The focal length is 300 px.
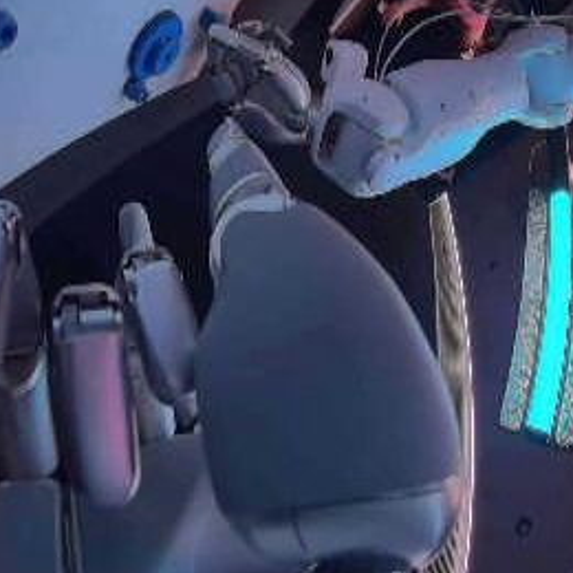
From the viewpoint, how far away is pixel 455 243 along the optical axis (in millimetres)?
2172

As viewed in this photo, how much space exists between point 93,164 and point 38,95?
0.18 metres

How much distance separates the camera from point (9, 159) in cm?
14.1

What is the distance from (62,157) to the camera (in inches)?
8.64

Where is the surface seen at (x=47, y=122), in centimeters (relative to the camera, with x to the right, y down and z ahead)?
(-17.4, -9.8, 15.7)

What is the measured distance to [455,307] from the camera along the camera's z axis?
6.197 ft

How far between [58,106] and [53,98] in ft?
0.04

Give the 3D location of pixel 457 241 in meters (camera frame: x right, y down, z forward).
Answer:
(1.351, -0.256, 2.166)

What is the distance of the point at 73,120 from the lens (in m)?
0.19

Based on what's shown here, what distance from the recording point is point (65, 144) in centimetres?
20.0

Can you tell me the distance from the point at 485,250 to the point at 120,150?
90.30 inches

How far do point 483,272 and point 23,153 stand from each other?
2.31 meters

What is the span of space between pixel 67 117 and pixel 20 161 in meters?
0.05

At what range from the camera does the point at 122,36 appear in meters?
0.17

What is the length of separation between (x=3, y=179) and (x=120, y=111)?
0.14 metres

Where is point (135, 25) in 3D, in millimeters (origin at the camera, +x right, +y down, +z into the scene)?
(-110, -164, 173)

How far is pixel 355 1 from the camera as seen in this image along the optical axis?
4.230 ft

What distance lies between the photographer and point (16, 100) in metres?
0.11
